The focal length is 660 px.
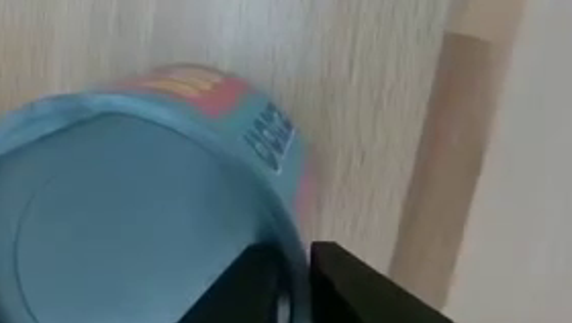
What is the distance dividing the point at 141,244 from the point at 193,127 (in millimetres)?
27

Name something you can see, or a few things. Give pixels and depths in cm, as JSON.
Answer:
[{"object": "blue-rimmed pink tin", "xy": [101, 264], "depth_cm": 11.4}]

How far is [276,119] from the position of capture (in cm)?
14.1

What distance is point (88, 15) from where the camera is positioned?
15.1cm

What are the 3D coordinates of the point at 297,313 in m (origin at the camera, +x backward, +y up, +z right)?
(-0.102, -0.023, 0.001)

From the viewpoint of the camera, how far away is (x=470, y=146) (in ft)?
0.650

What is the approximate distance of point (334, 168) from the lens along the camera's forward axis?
156 millimetres

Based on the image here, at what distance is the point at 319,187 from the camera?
0.516 ft

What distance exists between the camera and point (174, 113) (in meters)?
0.097

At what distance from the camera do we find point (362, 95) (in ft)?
0.498

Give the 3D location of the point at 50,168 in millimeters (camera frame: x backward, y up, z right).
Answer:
(-110, -1, -40)

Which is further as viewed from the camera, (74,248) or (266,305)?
(74,248)

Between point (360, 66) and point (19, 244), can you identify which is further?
point (360, 66)

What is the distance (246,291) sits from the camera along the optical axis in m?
0.085

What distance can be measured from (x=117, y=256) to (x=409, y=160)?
0.073m

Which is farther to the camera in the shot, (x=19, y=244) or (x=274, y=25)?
(x=274, y=25)

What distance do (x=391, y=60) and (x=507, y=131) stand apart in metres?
0.063
